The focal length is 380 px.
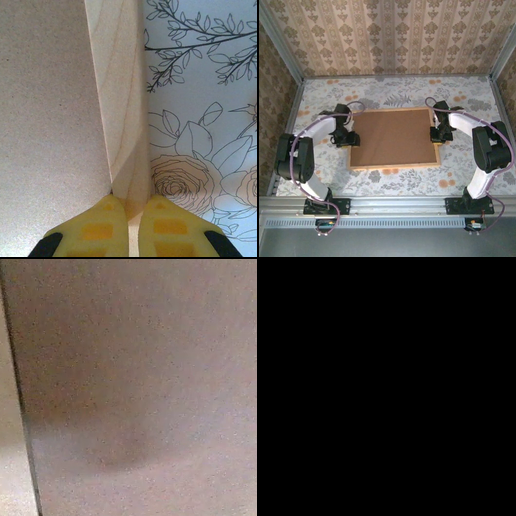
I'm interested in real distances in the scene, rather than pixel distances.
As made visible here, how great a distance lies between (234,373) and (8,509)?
74 mm

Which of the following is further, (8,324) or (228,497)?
(228,497)

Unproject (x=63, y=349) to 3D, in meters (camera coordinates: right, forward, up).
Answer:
(-0.016, 0.095, 0.009)

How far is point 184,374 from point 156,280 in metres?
0.027

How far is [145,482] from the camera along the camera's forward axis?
0.118 metres

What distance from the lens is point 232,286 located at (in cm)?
10.1

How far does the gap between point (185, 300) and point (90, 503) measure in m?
0.066

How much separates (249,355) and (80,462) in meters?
0.056

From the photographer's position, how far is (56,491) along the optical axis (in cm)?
11.1

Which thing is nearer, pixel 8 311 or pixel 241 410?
pixel 8 311

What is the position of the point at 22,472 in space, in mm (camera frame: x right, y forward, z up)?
(-28, 98, -23)

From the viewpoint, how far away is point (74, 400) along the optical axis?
0.332 feet

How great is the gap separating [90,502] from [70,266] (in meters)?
0.070

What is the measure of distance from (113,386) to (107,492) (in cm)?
3.5

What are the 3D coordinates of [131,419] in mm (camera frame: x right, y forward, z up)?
(1, 108, -9)

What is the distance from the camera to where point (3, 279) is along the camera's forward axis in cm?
8.5

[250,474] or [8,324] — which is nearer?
[8,324]

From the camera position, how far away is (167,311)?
9.9 cm

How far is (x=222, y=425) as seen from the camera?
0.117m

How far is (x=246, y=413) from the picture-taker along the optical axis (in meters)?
0.117

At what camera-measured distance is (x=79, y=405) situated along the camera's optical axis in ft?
0.336
